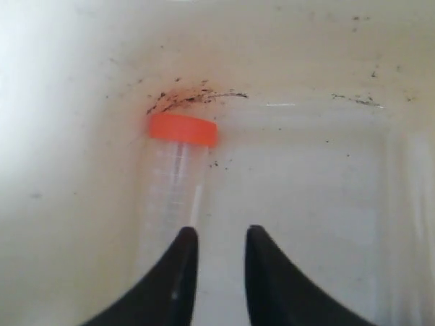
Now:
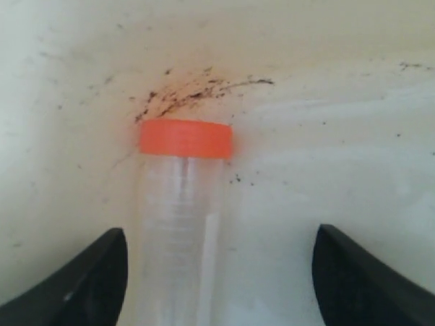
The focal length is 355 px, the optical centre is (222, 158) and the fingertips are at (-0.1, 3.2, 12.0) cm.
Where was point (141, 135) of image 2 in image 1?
[150, 124]
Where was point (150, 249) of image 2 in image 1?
[152, 208]
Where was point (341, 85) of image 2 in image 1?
[293, 104]
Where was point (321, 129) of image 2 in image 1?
[277, 133]
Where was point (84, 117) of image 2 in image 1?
[118, 106]
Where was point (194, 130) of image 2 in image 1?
[190, 124]
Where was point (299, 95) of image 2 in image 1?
[264, 107]
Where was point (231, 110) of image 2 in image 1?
[214, 113]
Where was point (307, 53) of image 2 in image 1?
[270, 81]
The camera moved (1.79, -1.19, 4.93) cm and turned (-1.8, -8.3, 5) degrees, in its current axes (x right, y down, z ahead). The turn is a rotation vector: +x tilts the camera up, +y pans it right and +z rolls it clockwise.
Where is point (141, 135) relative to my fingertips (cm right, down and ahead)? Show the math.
Same point in image 1: (150, 124)
Lens distortion: small
Without the rotation = (150, 124) rotated by (1.8, 8.3, -5) degrees = (199, 118)
Disparity in x = 199 - 141 = 58 px
Pixels from centre = 199 - 222 = -23 px
Depth = (focal length * move right - pixels from centre * move ahead) / disparity = (355 * 1.79 - (-23) * 4.93) / 58 = (635.45 - (-113.39)) / 58 = 748.84 / 58 = 12.9 cm
Right of the camera = (x - centre x) * depth / focal length = (141 - 222) * 12.9 / 355 = -2.9 cm
Down from the camera = (y - centre y) * depth / focal length = (135 - 158) * 12.9 / 355 = -0.8 cm
From the fingertips = (right, down, depth) - fingertips = (-2.9, -0.8, 12.9) - (-0.1, 3.2, 12.0) = (-2.8, -4.0, 0.9) cm
Between the fingers? no
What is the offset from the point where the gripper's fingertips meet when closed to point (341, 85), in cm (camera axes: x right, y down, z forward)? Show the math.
Same point in image 1: (293, 104)
Lens distortion: small
Without the rotation = (293, 104) rotated by (1.8, 8.3, -5) degrees = (343, 82)
Disparity in y = 82 - 85 = -3 px, too small to triangulate
Depth by eye: about 12.5 cm
Right of the camera = (x - centre x) * depth / focal length = (341 - 222) * 12.5 / 355 = 4.2 cm
Down from the camera = (y - centre y) * depth / focal length = (85 - 158) * 12.5 / 355 = -2.6 cm
From the fingertips = (right, down, depth) - fingertips = (4.2, -2.6, 12.5) - (-0.1, 3.2, 12.0) = (4.3, -5.8, 0.5) cm
Between the fingers? no
